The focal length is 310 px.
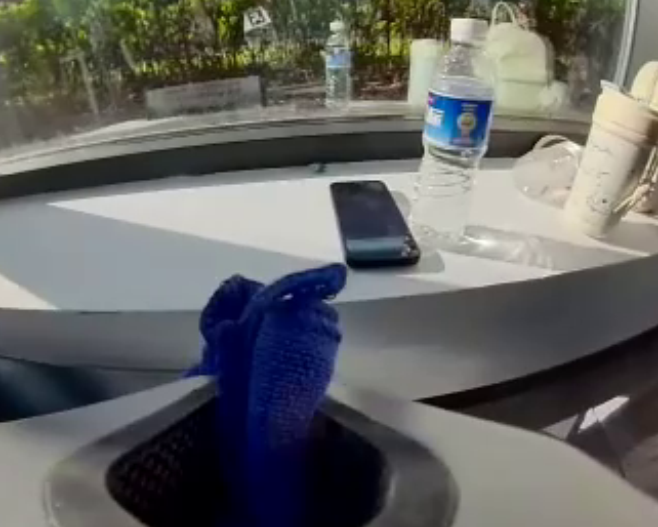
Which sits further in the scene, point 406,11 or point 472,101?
point 406,11

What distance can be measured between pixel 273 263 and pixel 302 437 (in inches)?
9.88

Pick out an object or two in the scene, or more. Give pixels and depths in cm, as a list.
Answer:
- blue cloth (267,353): 8.6 cm

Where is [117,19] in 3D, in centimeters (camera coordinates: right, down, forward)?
(-34.3, -41.6, 34.9)

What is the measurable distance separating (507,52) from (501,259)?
0.487 m

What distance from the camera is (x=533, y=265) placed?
1.117 feet

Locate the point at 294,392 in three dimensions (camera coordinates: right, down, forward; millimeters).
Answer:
(-9, 38, 88)

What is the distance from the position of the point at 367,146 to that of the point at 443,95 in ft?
0.858

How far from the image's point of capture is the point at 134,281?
0.294m

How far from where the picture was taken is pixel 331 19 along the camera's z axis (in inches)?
17.29

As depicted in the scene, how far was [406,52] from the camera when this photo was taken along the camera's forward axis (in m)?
0.497

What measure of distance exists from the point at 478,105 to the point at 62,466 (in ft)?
1.086

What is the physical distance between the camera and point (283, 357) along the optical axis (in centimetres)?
8.6

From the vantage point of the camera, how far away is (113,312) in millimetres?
263

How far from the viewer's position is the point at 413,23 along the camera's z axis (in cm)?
46.6

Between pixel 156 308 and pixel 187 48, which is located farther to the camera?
pixel 187 48

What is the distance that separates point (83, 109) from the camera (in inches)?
17.02

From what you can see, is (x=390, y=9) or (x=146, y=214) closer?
(x=146, y=214)
